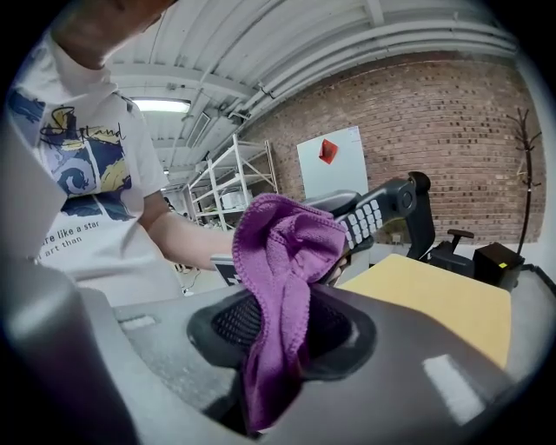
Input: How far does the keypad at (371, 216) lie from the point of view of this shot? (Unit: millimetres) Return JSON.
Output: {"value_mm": 132}
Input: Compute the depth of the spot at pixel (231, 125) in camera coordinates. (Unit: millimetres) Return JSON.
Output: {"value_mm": 1964}
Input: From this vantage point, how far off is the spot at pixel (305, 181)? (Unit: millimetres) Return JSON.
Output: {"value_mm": 1069}
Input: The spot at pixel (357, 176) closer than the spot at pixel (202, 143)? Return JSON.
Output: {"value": true}
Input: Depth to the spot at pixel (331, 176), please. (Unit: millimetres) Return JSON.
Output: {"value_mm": 925}
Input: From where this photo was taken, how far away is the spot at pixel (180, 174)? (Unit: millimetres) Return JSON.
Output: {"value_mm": 4029}
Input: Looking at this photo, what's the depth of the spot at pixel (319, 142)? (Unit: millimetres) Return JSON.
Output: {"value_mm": 892}
